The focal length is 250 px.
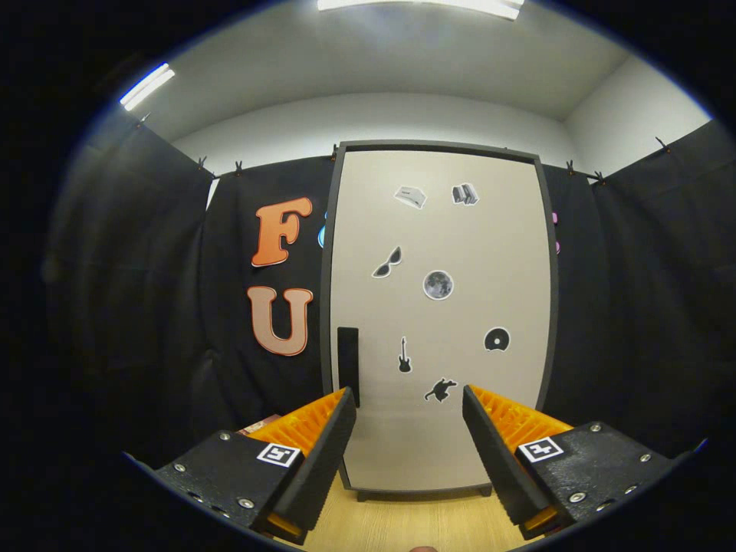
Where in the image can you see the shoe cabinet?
(440,230)

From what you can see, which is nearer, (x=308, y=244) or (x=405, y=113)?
(x=308, y=244)

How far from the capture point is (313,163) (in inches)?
45.66

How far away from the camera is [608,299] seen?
680mm

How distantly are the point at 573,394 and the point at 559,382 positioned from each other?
0.114 m

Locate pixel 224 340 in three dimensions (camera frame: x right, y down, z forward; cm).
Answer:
(-72.0, 34.6, 105.4)

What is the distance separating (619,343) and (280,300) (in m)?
1.442

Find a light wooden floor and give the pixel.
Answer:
(409, 521)

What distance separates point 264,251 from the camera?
1100 mm

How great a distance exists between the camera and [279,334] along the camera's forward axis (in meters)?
1.029

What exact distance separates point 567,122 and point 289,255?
7.609 feet

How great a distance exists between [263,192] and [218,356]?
95.8cm

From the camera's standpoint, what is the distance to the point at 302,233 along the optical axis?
1088 millimetres

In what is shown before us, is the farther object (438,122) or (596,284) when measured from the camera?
(438,122)

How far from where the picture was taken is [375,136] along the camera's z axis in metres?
1.297

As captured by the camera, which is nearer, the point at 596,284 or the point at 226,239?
the point at 596,284

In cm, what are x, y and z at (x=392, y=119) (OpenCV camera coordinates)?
(10.4, -117.0, 132.9)

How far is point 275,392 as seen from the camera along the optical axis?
0.974 metres

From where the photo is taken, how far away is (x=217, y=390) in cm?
97.7
